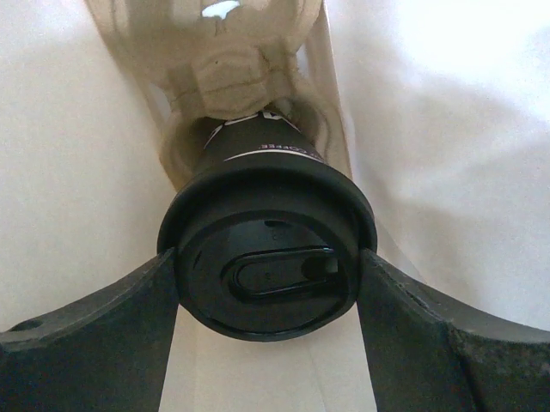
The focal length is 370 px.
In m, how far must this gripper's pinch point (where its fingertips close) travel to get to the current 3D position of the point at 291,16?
0.140

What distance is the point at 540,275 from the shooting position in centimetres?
30.8

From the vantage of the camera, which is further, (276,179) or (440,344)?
(276,179)

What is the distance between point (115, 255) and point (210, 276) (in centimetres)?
16.8

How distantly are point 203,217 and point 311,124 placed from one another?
0.464 ft

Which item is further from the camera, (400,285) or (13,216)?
(13,216)

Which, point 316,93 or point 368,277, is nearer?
point 368,277

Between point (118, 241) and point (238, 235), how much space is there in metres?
0.173

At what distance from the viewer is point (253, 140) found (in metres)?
0.147

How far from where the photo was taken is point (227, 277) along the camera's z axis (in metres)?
0.130

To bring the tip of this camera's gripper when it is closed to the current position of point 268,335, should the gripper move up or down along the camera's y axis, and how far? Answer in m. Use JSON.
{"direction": "down", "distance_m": 0.030}

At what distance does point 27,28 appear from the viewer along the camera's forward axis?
19.5 cm

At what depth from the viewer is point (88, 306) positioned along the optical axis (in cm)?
8.7

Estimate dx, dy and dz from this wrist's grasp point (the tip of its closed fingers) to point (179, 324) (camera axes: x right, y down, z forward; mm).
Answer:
(-79, 82, 167)

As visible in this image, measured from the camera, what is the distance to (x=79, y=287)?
0.271m

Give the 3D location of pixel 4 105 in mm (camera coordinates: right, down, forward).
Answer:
(-153, -57, 206)

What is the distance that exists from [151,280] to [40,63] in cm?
16.7

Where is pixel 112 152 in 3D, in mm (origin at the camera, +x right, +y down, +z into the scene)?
(-105, -35, 238)

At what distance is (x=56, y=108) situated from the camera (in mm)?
216

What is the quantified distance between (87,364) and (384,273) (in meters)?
0.082

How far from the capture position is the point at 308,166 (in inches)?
5.01

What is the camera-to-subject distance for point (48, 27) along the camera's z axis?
19.8 centimetres

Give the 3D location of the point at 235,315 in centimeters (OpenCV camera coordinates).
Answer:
(-1.5, 4.1, 13.9)

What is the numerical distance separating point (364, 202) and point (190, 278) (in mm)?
68

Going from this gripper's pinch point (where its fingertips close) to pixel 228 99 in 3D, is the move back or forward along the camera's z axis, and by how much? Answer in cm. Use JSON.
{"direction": "forward", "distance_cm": 5.2}

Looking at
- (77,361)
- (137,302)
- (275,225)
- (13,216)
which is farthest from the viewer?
(13,216)

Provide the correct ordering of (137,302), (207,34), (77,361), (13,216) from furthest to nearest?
(13,216), (207,34), (137,302), (77,361)
